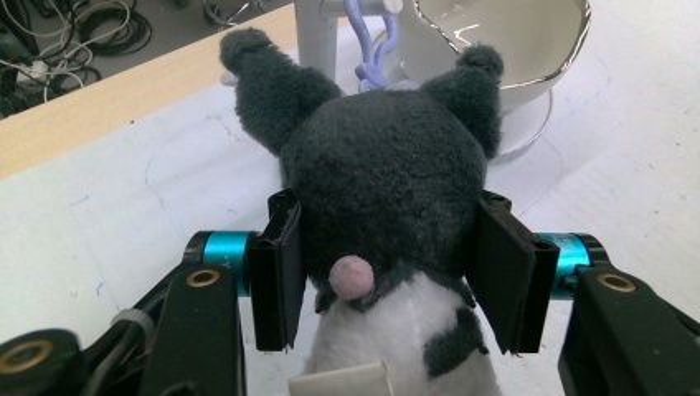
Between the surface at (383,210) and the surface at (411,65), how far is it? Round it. 21 cm.
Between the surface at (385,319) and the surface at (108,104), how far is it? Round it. 34 cm.
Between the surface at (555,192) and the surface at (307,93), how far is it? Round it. 25 cm.
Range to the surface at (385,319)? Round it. 8 cm.
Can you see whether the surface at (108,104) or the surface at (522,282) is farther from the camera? The surface at (108,104).
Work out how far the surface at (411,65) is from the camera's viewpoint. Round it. 26 cm.
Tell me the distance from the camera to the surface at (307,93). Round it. 10 cm.
